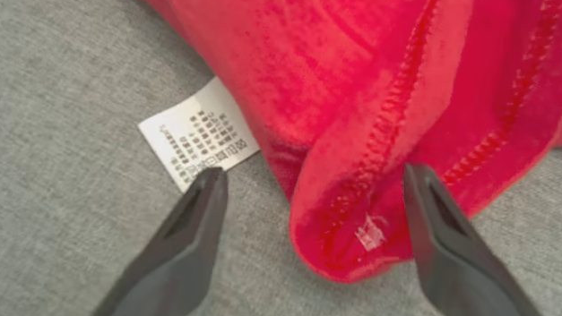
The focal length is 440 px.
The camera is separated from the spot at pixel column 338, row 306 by 114 mm.
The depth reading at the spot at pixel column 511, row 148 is 102 mm.
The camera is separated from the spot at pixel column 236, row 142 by 130 mm.
